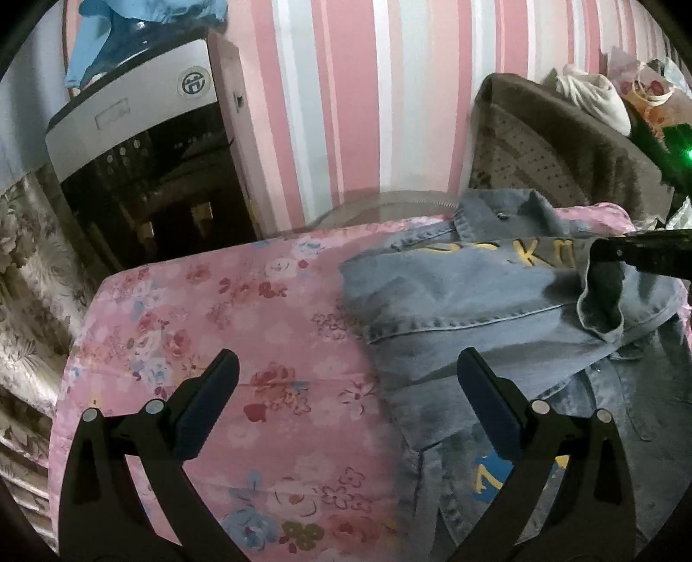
sensor-to-spot at (319, 443) distance (millimetres)	155
depth to the spot at (306, 88) (millimetres)	533
camera distance the pink striped wall located at (368, 87) minus the pink floral cloth located at (208, 329) (millimetres)	326
viewer distance to the spot at (439, 347) (millimetres)	162
depth reading for the blue denim jacket located at (476, 298) (millimetres)	184
